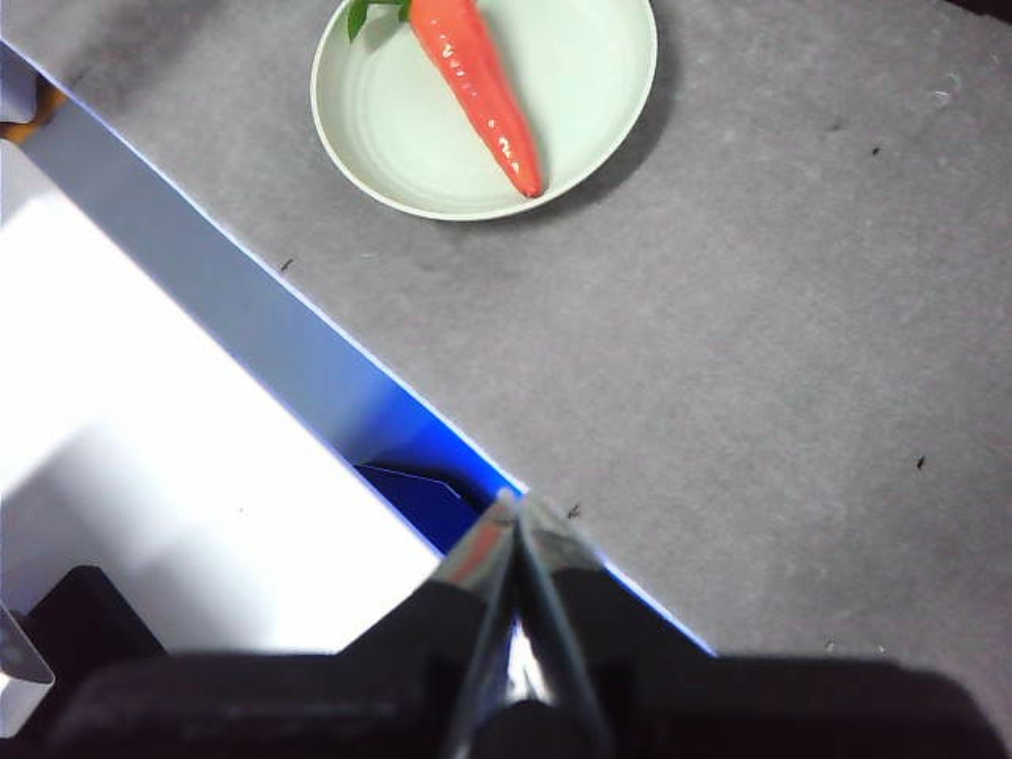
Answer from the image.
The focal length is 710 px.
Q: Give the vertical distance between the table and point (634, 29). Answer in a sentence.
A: Point (634, 29) is 17 mm above the table.
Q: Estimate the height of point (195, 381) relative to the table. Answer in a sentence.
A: Relative to the table, the height of point (195, 381) is 0 mm.
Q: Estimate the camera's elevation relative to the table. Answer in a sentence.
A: The lens's height over the table is 355 mm.
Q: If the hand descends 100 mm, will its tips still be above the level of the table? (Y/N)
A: Y.
